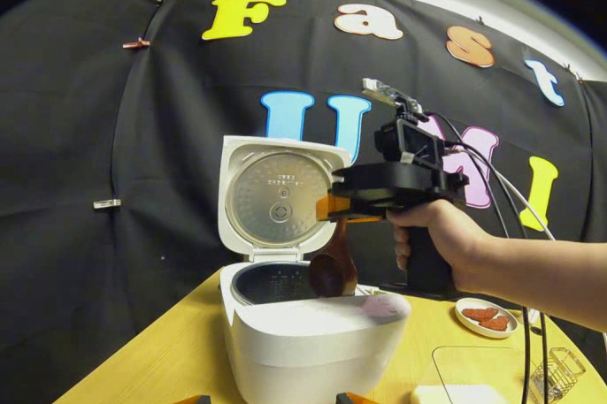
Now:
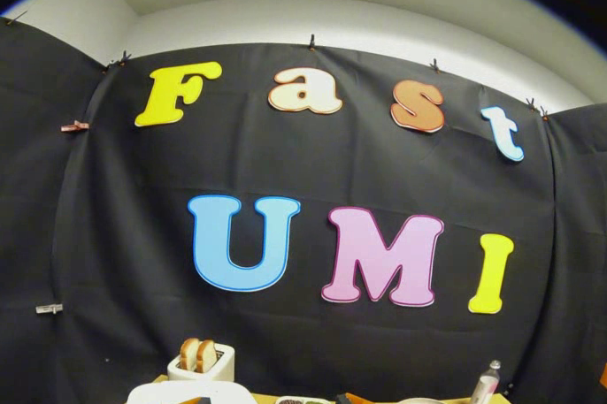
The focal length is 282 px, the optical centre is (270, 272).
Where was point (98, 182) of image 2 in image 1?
[163, 84]
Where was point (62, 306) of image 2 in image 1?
[120, 201]
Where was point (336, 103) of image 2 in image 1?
[398, 33]
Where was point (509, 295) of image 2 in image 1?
[554, 216]
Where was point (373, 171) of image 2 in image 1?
[435, 87]
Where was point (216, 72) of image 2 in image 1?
[280, 1]
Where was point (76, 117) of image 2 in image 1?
[138, 36]
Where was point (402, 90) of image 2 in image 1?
[455, 32]
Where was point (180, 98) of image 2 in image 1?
[248, 18]
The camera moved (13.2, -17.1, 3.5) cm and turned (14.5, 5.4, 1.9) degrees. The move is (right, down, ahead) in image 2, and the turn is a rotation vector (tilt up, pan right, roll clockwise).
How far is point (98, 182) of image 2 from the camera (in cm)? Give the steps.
Same point in image 1: (163, 84)
Lens distortion: too large to triangulate
Depth ≈ 81.2 cm
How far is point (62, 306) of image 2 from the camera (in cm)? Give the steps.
Same point in image 1: (120, 201)
Lens distortion: too large to triangulate
Depth ≈ 80.3 cm
